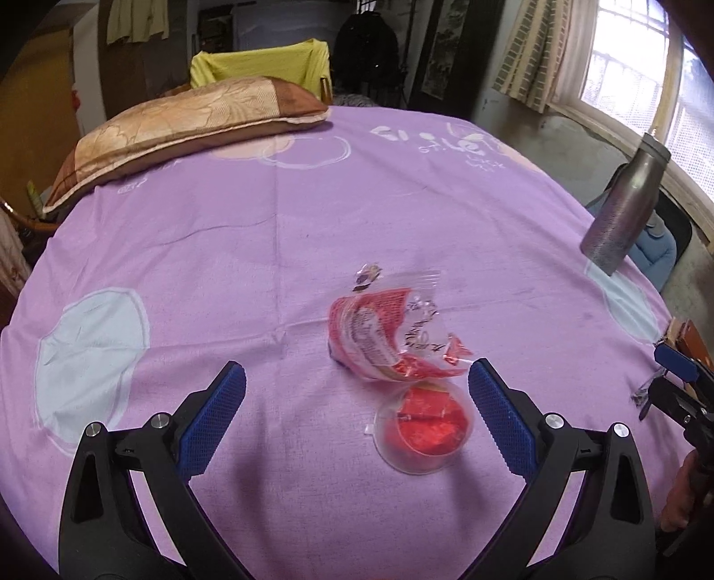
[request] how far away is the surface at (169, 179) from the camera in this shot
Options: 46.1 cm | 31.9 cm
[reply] 31.9 cm
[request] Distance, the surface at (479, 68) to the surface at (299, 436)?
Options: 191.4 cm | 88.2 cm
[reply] 191.4 cm
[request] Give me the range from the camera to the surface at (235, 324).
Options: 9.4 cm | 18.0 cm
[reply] 18.0 cm
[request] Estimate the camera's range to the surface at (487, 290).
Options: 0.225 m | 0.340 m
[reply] 0.225 m
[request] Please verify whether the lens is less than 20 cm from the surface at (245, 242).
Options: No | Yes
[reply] No
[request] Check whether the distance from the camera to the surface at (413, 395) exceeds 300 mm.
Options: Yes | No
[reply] No
